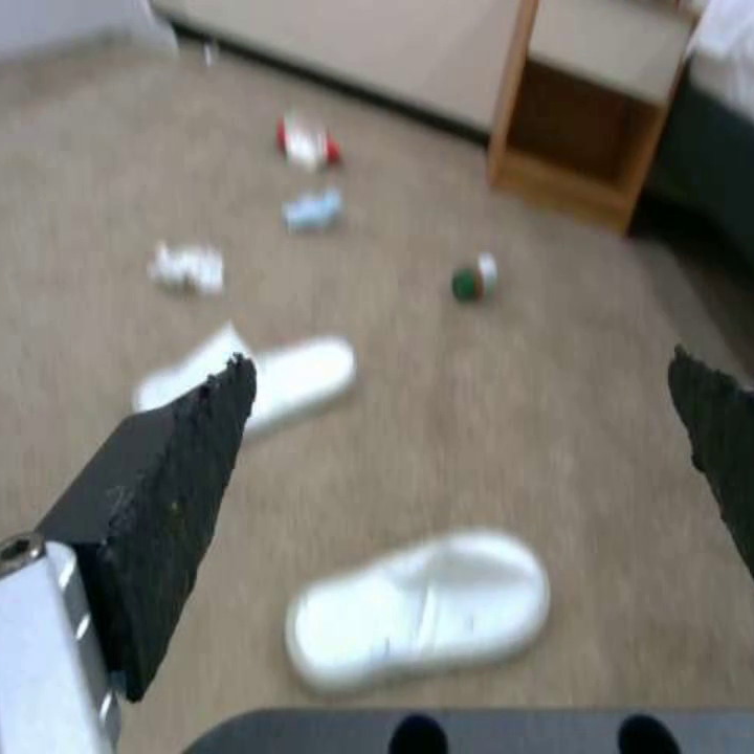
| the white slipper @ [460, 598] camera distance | 490 mm |
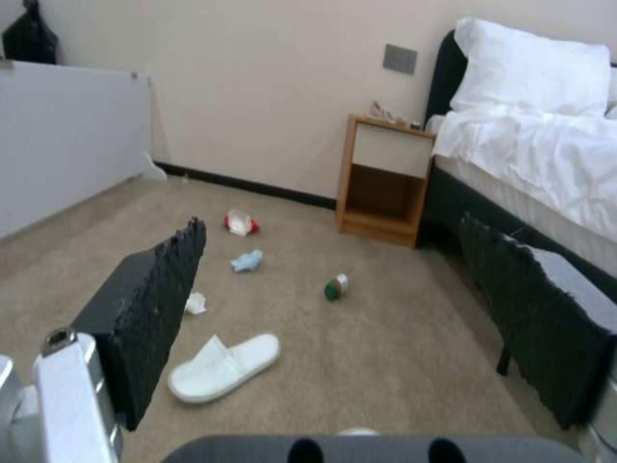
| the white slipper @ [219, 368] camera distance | 700 mm |
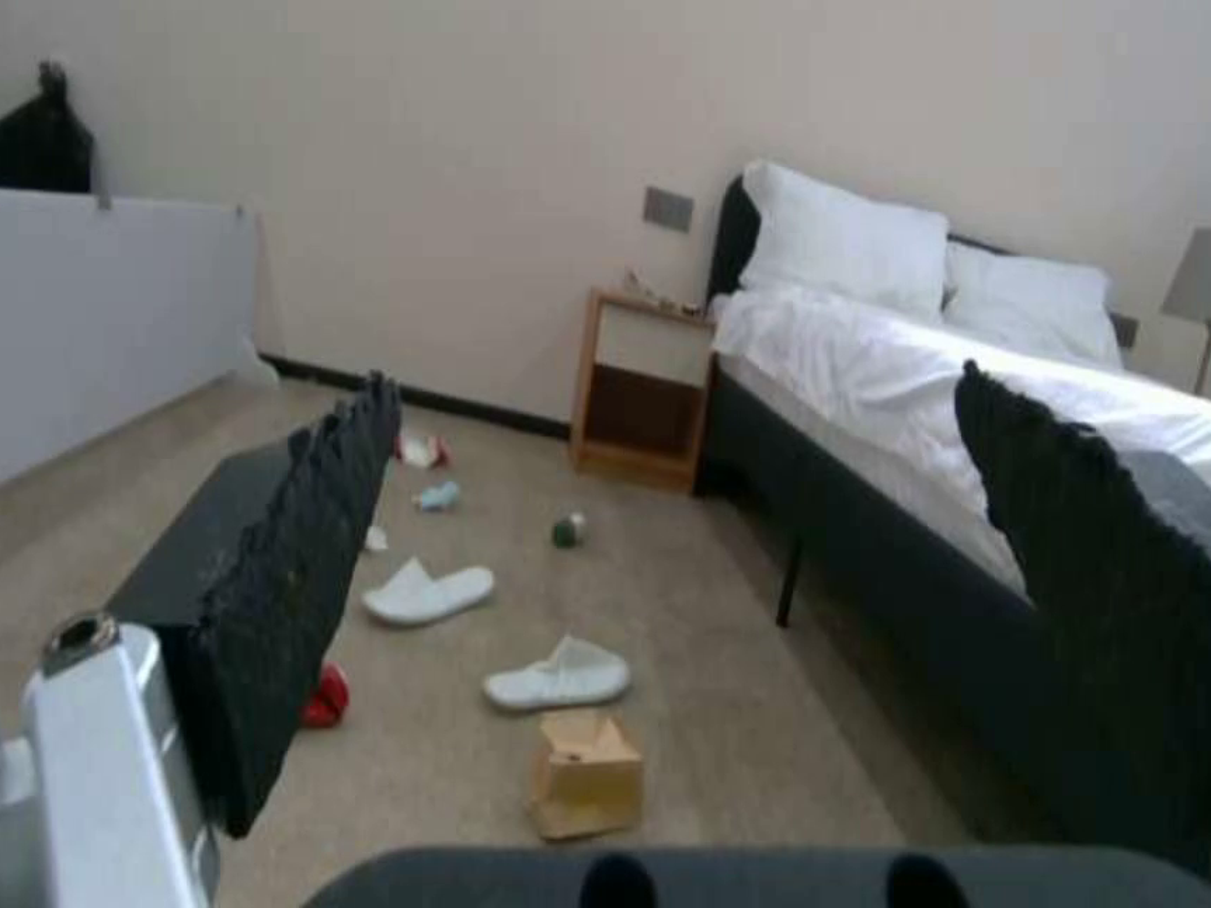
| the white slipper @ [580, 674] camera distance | 1145 mm |
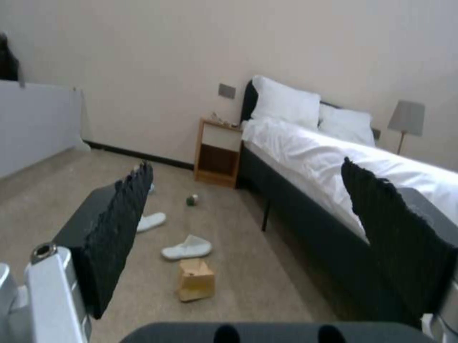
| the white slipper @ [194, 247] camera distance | 1159 mm |
